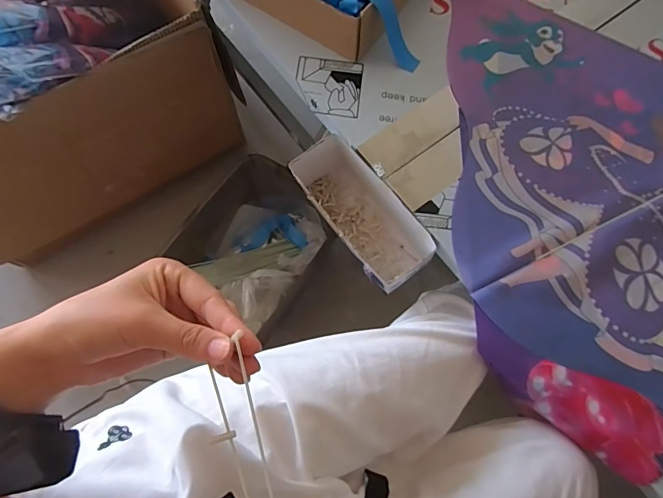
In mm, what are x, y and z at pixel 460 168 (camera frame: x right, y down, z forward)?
(167, -105, 550)

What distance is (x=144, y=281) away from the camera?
0.847 feet

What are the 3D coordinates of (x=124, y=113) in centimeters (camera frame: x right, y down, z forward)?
(-37.7, -24.5, 76.7)

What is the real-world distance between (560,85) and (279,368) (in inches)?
21.12

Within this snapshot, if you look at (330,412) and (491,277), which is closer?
(330,412)

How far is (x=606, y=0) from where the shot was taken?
64.1cm

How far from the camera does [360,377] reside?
1.388ft

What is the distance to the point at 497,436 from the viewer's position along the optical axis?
1.592 ft

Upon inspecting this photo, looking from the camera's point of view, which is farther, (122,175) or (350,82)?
(122,175)

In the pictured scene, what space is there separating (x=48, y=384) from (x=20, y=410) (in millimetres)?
25

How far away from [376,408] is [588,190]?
390 millimetres

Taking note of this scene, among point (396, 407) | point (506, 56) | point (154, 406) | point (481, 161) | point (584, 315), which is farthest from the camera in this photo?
point (506, 56)

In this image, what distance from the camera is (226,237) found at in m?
0.97

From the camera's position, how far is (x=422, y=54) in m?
0.61

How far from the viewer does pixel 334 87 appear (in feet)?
1.94

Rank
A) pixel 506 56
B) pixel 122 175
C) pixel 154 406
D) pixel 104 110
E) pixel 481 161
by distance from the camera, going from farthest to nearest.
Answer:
pixel 122 175
pixel 104 110
pixel 506 56
pixel 481 161
pixel 154 406

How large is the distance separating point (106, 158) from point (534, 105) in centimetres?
75.3

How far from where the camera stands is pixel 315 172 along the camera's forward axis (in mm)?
660

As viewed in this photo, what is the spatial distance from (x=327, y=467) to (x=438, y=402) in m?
0.14

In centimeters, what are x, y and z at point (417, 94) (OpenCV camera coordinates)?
(12.0, -21.6, 58.9)

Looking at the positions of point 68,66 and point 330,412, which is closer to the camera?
point 330,412

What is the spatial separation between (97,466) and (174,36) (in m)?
0.65

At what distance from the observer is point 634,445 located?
1.502ft
